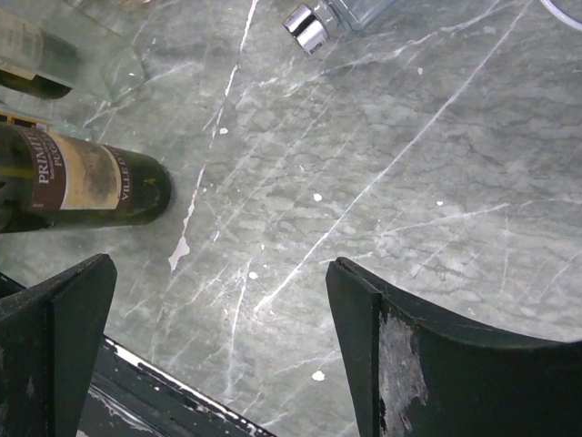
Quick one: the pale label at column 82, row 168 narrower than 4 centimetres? No.
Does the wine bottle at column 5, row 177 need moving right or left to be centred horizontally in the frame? Right.
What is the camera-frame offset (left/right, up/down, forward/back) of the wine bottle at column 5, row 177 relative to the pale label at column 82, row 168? 2.8 centimetres left, 1.1 centimetres down, 5.0 centimetres back.
